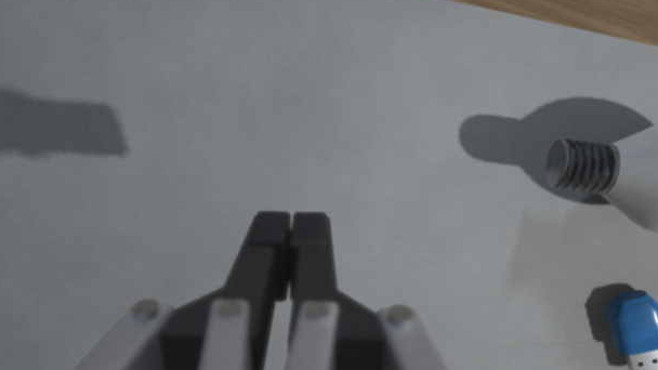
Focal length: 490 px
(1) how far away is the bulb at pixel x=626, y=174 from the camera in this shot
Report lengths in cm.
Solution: 15.3 cm.
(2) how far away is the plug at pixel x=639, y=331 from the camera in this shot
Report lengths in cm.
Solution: 18.3 cm.
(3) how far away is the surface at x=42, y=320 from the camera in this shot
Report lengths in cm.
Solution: 22.1 cm.
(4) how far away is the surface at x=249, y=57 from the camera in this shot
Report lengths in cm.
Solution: 18.4 cm.
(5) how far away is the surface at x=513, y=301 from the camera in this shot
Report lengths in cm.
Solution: 19.6 cm.
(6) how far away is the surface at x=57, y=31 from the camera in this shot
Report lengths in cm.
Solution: 18.9 cm.
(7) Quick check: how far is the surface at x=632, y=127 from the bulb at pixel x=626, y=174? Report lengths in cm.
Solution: 3.3 cm.
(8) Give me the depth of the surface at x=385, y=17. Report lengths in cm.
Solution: 17.6 cm.
